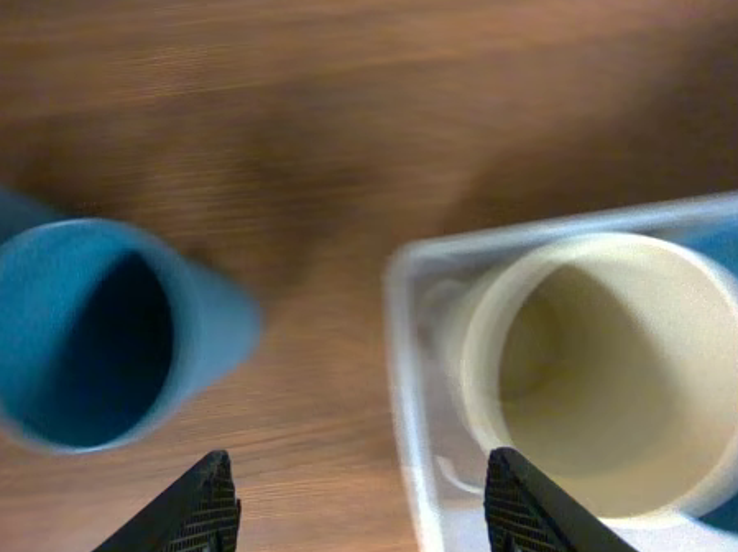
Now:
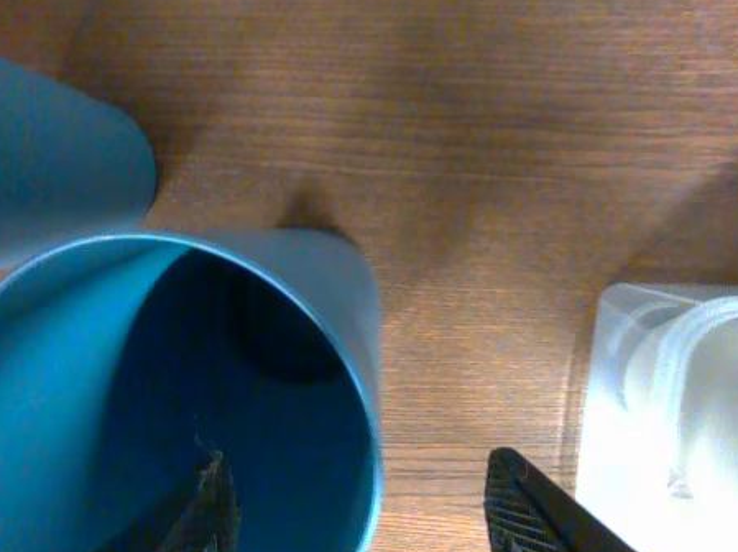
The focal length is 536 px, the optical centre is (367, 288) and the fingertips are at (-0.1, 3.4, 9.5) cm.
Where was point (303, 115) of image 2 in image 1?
[189, 200]
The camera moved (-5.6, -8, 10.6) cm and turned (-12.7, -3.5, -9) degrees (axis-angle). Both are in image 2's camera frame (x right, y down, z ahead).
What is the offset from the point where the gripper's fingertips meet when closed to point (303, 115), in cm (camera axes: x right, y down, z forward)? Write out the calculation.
Match in image 1: (189, 200)
Lens distortion: small
With the camera's turn undone = (189, 200) rotated by (12.7, 3.5, 9) degrees = (240, 48)
Parallax in y = 48 - 115 = -67 px
Pixels from centre = 48 - 288 = -240 px
Depth = (focal length * move down - pixels from centre * move ahead) / parallax = (536 * (-8) - (-240) * 10.6) / (-67) = (-4288 - (-2544)) / (-67) = -1744 / (-67) = 26.0 cm
Right of the camera = (x - centre x) * depth / focal length = (303 - 367) * 26.0 / 536 = -3.1 cm
Down from the camera = (y - centre y) * depth / focal length = (115 - 288) * 26.0 / 536 = -8.4 cm
Offset = (right, down, depth) - fingertips = (-3.1, -8.4, 26.0) - (-0.1, 3.4, 9.5) = (-3.0, -11.8, 16.5) cm
Between the fingers? no
